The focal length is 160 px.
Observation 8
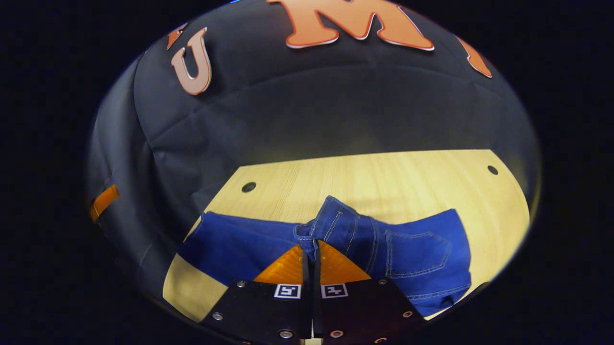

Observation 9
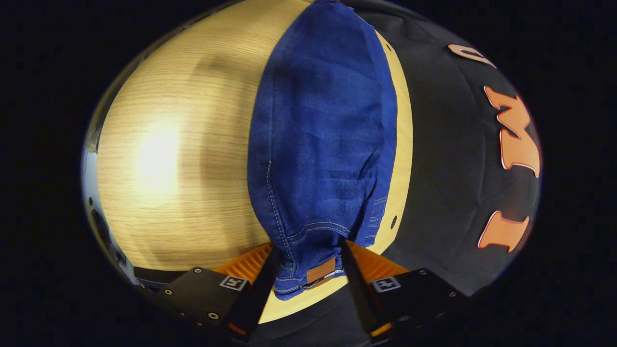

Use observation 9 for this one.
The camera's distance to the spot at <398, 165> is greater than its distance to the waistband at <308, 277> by 24 centimeters.
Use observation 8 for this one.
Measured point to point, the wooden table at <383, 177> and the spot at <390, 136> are 14 centimeters apart.
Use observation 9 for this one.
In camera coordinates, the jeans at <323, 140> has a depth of 14 centimeters.
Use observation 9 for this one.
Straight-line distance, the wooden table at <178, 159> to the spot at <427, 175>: 69 centimeters.
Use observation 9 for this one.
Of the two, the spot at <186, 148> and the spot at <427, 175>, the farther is the spot at <427, 175>.
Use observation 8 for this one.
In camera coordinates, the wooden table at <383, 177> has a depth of 37 centimeters.
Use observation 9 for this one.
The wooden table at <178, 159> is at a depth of 7 centimeters.
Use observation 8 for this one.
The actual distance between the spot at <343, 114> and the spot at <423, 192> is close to 30 centimeters.
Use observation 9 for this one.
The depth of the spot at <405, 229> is 54 centimeters.
